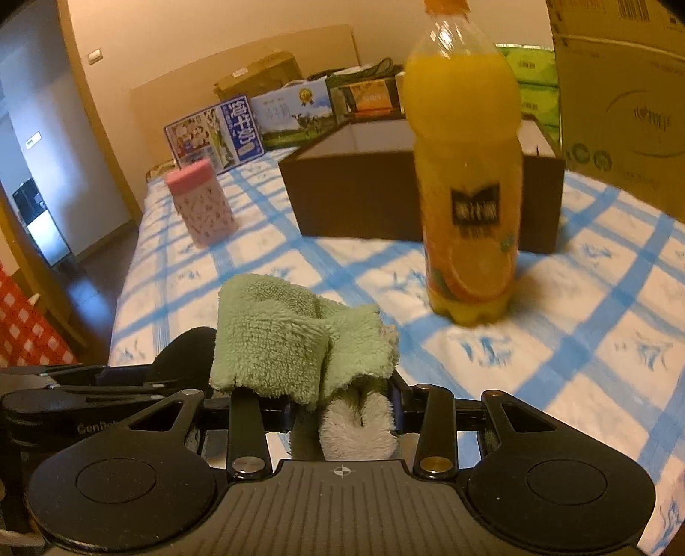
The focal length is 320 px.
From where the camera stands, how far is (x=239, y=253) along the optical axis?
46.2cm

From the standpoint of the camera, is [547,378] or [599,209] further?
[599,209]

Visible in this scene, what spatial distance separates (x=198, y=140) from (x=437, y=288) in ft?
2.934

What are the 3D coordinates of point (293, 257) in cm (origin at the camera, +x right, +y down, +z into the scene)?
(-6.4, -4.9, 41.7)

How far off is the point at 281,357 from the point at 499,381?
185mm

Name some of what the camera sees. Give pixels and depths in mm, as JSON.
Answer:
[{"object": "tall orange juice bottle", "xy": [466, 179], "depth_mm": 194}, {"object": "brown box", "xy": [363, 192], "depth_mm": 363}, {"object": "crumpled green fluffy cloth", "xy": [291, 338], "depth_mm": 116}]

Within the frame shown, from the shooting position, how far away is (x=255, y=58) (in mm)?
1341

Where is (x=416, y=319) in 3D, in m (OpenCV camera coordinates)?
(0.069, 0.023, 0.291)

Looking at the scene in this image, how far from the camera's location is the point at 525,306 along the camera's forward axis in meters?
0.268

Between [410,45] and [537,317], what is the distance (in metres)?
1.592

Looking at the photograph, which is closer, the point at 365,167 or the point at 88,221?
the point at 365,167

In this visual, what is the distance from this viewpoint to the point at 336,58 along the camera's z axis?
1.542 meters

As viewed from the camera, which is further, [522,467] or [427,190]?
[427,190]

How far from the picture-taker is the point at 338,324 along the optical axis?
132mm

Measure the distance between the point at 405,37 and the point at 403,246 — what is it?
1510 millimetres

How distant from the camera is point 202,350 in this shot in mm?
207

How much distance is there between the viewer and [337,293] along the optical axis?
1.126 ft

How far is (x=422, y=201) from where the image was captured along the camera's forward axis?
239 mm
